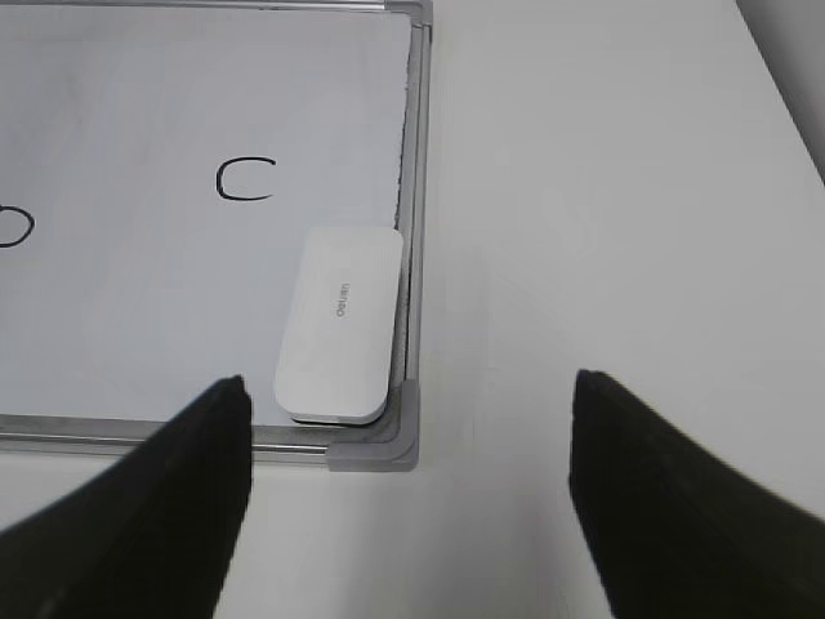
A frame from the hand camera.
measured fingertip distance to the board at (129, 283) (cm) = 33.6
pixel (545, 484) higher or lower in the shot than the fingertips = lower
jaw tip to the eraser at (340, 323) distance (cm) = 23.5
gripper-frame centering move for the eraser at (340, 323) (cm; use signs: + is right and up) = (-3.4, -9.1)
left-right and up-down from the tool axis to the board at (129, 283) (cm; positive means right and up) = (-17.2, -9.2)
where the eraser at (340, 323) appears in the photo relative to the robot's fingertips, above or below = above
